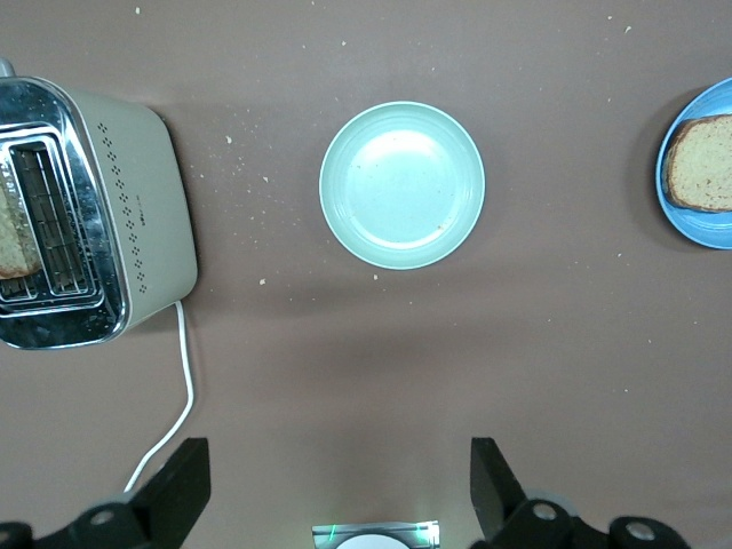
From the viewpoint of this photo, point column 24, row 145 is 385 millimeters away.
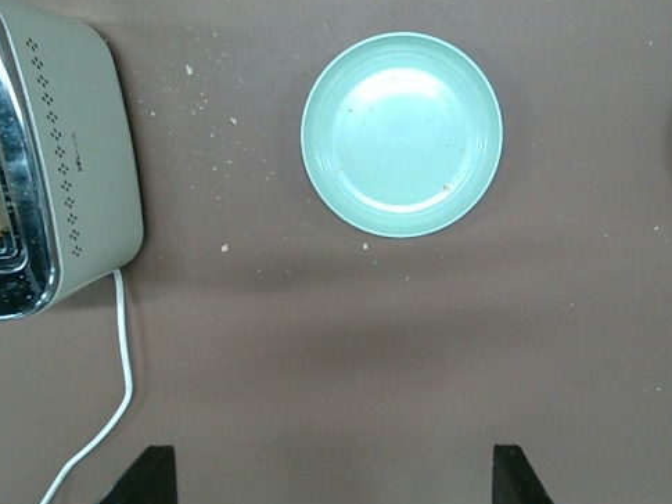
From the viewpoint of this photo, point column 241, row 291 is 598 millimeters away.
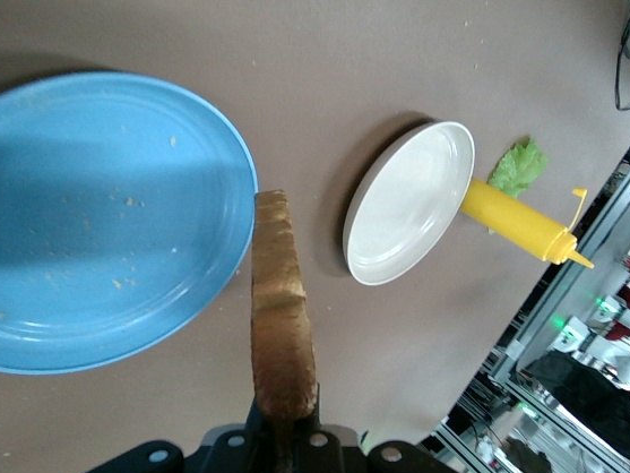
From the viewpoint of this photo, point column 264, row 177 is 347 millimeters away.
